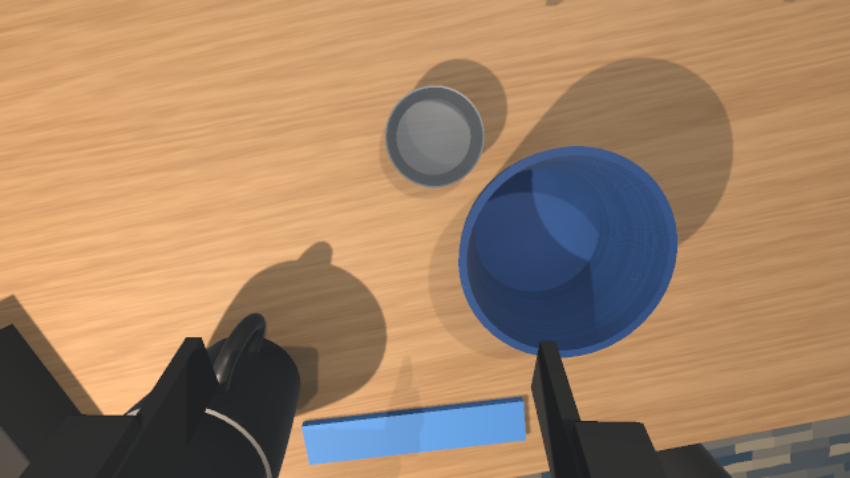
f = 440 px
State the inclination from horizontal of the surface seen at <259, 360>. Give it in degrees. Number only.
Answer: 84
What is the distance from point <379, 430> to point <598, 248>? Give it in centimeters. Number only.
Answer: 21
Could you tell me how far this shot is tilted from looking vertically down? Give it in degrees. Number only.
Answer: 14
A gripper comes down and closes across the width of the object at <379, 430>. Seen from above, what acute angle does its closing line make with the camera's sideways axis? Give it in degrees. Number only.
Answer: 88
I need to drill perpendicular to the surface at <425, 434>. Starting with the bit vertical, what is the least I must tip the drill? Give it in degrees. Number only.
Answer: 0
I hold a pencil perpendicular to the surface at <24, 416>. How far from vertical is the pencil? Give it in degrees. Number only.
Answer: 90
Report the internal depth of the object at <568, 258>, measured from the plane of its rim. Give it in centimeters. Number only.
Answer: 6
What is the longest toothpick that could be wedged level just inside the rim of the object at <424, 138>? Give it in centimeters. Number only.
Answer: 6
